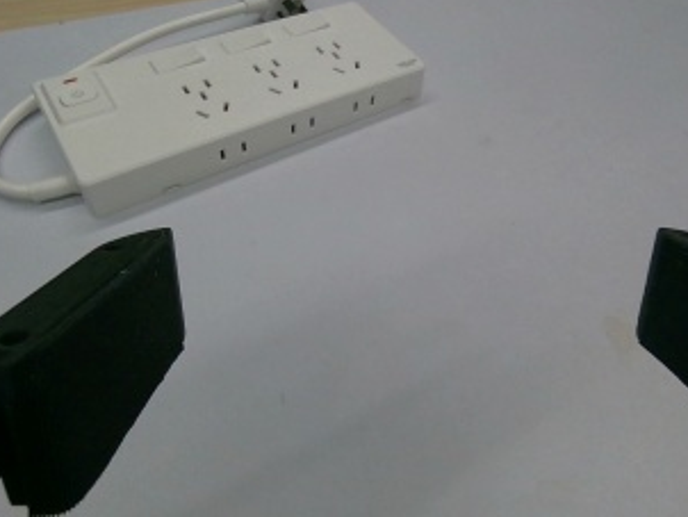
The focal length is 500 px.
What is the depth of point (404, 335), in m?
0.228
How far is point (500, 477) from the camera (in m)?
0.199
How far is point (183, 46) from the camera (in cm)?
29.6
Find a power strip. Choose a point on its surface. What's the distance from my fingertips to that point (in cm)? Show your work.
Where the fingertips would meet: at (422, 252), depth ≈ 11.2 cm
Power strip: at (162, 117), depth ≈ 26.0 cm
Forward = object depth - fingertip depth = 26.0 - 11.2 = 14.8 cm
Right of the fingertips ≈ -12.4 cm
Down from the fingertips ≈ -6.9 cm
Straight-line distance = √(forward² + right² + down²) = √(14.8² + (-12.4)² + (-6.9)²) = 20.5 cm
